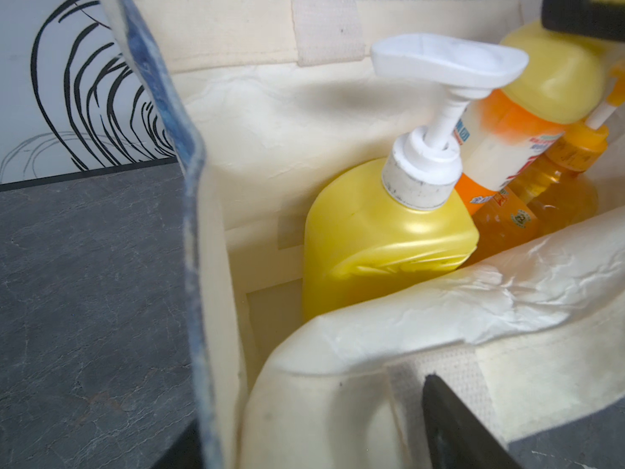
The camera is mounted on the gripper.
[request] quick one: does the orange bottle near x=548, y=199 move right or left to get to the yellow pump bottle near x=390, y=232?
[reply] left
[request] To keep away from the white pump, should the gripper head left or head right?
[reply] left
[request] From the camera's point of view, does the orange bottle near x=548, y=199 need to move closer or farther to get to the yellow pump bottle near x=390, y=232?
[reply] closer
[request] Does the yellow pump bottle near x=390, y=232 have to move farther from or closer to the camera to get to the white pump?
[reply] closer
